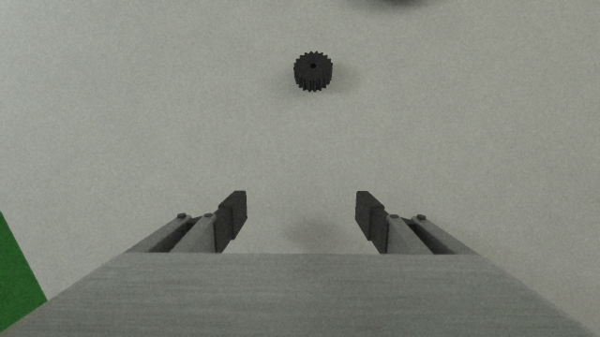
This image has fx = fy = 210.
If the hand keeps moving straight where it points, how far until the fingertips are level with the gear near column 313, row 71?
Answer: 7.7 cm more.
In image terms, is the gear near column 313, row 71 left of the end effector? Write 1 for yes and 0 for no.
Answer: 0
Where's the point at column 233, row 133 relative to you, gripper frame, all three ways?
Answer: 7.3 cm left, 5.8 cm up and 6.4 cm forward to reach the point at column 233, row 133.
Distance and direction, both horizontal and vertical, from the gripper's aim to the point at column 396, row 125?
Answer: Approximately 9.9 cm right and 6.6 cm up.
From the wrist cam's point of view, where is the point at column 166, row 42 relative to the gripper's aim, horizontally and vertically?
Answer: About 18.2 cm left and 17.8 cm up.
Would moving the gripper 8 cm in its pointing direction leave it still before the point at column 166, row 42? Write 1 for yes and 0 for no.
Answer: 1
